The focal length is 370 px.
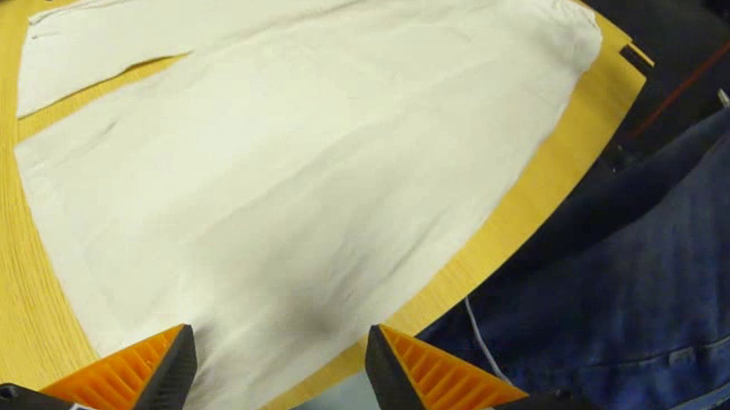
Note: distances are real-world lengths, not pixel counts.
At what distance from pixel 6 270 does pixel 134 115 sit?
14.9 cm

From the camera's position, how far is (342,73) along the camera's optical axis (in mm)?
258

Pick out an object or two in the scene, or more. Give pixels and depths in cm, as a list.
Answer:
- cream cloth trousers (286, 147): 21.1 cm

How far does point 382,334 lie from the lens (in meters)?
0.137

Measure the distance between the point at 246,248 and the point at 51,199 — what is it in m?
0.132

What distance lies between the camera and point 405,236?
197 millimetres

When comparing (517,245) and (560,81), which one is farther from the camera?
(560,81)

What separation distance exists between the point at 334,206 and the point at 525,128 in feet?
0.599

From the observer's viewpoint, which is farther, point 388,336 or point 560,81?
point 560,81

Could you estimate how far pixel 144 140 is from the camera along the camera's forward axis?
7.58 inches

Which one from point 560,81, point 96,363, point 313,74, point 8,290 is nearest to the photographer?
point 96,363

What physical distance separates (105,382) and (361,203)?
0.524ft

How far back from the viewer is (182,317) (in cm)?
14.9

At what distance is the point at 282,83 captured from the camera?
24.0 centimetres

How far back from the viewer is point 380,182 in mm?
212

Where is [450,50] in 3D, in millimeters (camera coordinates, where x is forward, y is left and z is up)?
(306, -88, 161)

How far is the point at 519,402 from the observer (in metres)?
0.081

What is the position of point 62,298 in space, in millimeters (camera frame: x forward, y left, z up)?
(134, 155, -61)
